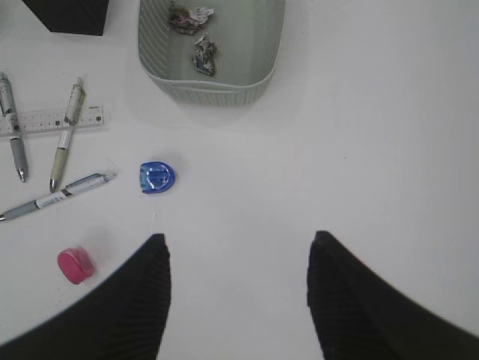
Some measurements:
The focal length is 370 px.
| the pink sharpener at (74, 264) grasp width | 4.0 centimeters. |
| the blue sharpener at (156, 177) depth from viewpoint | 43.7 centimeters. |
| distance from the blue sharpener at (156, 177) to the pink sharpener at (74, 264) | 12.7 centimeters. |
